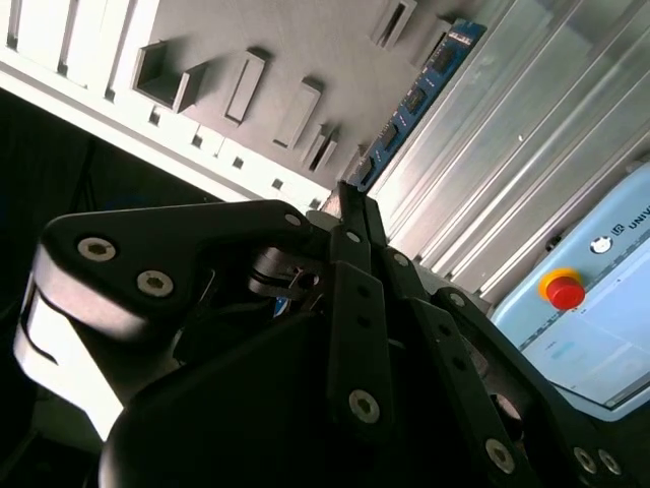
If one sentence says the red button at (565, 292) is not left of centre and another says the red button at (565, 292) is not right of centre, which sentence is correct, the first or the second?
the first
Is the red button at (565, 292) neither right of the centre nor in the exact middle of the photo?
no
